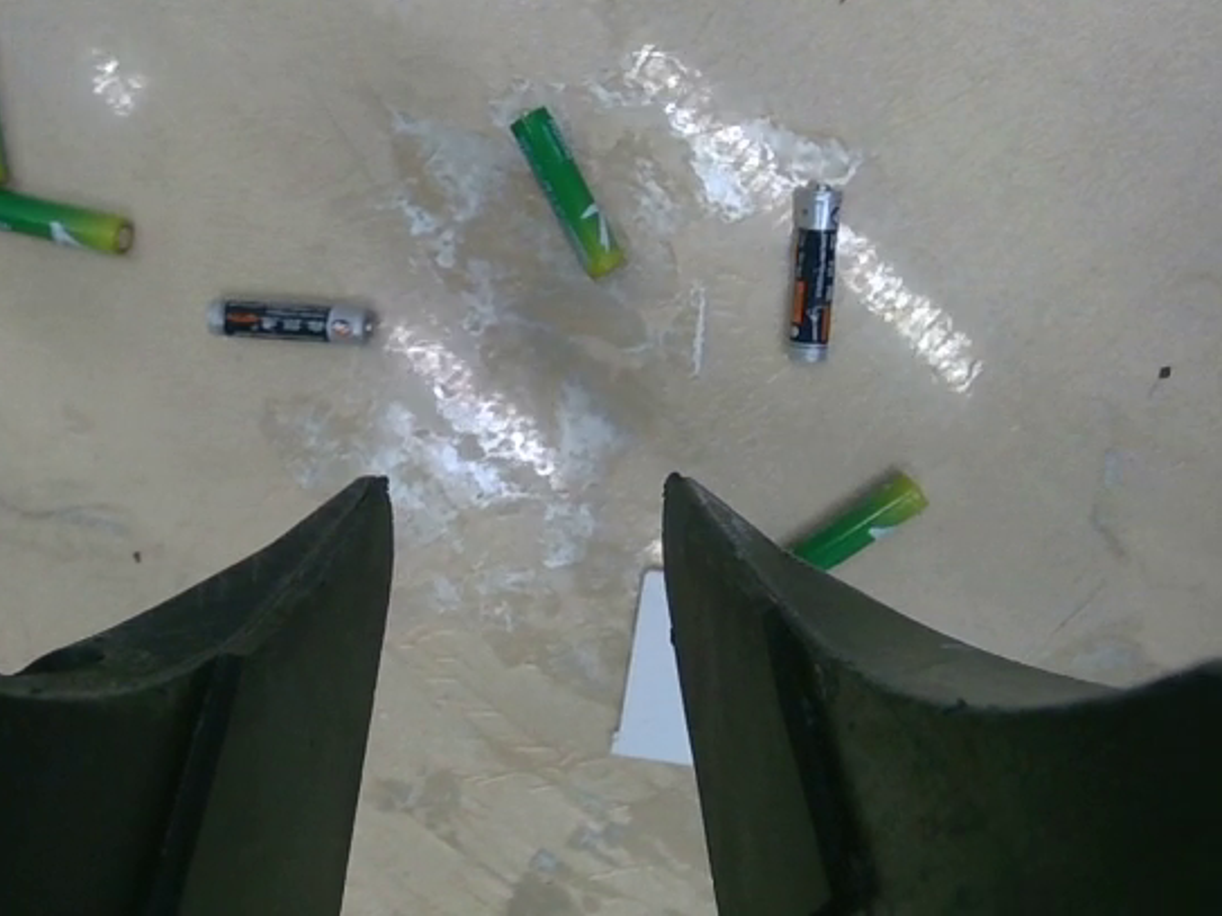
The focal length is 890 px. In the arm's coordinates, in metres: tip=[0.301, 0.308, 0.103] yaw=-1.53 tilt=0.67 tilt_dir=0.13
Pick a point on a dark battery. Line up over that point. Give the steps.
Dark battery: pixel (818, 201)
Going straight down, the gripper lands at: (551, 387)
Gap right in the picture ≈ 0.065 m
Gap up in the picture ≈ 0.049 m
Picture right, in the arm's axes = (cos(yaw), sin(yaw)) = (cos(-1.53), sin(-1.53)) = (0.041, -0.999)
Picture up, in the arm's axes = (-sin(yaw), cos(yaw)) = (0.999, 0.041)
Move = gap right * picture right + gap up * picture up = 0.065 * (0.041, -0.999) + 0.049 * (0.999, 0.041) = (0.052, -0.063) m
Goal = tip + move = (0.301, 0.308) + (0.052, -0.063) = (0.353, 0.245) m
Length of the move = sqrt(0.052^2 + (-0.063)^2) = 0.082 m
Lined up before moving (within 0.02 m)? 0.082 >= 0.02, so no
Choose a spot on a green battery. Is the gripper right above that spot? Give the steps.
Green battery: pixel (538, 133)
Going straight down, the gripper lands at: (551, 387)
Gap right in the picture ≈ -0.002 m
Gap up in the picture ≈ 0.065 m
Picture right, in the arm's axes = (cos(yaw), sin(yaw)) = (cos(-1.53), sin(-1.53)) = (0.041, -0.999)
Picture up, in the arm's axes = (-sin(yaw), cos(yaw)) = (0.999, 0.041)
Move = gap right * picture right + gap up * picture up = -0.002 * (0.041, -0.999) + 0.065 * (0.999, 0.041) = (0.065, 0.005) m
Goal = tip + move = (0.301, 0.308) + (0.065, 0.005) = (0.366, 0.313) m
Length of the move = sqrt(0.065^2 + 0.005^2) = 0.065 m
Lined up (within 0.02 m)? 0.065 >= 0.02, so no
